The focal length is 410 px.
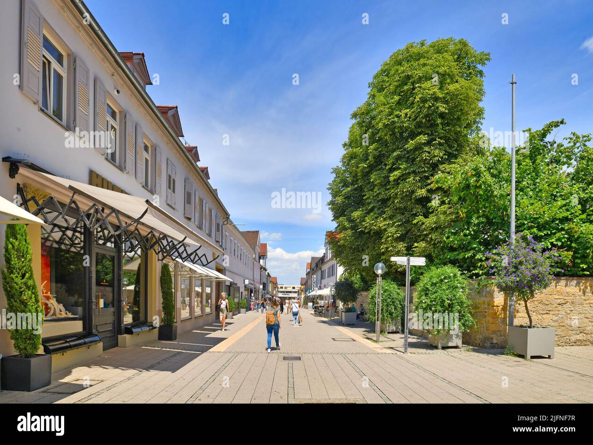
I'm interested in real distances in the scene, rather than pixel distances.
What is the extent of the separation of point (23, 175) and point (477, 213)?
13.4 meters

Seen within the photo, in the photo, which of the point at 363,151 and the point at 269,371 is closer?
the point at 269,371

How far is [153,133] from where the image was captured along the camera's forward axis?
15318 millimetres

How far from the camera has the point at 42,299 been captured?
26.8 ft

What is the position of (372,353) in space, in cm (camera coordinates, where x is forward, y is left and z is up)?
(1214, -225, -388)

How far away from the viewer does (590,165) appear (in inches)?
591

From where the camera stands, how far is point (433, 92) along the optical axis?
58.7 ft

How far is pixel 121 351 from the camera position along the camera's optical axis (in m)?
11.1

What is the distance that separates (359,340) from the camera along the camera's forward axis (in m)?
16.1

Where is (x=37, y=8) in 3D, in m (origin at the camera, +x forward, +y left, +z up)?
(7.79, 4.90, 4.04)

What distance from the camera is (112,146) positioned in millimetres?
11716

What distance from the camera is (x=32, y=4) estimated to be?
7634mm

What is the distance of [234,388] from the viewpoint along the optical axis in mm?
7035

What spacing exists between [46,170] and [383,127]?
1526cm

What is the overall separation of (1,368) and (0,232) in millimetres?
2146

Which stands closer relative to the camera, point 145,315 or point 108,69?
point 108,69

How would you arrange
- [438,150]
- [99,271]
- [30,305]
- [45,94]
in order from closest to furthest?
1. [30,305]
2. [45,94]
3. [99,271]
4. [438,150]

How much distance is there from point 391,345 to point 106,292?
9.30 m

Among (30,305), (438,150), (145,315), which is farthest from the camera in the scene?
(438,150)

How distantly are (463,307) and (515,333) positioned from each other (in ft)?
4.91

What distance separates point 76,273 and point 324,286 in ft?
190

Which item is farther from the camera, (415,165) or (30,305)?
(415,165)

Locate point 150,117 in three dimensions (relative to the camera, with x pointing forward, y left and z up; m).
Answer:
(14.76, 5.22, 3.78)
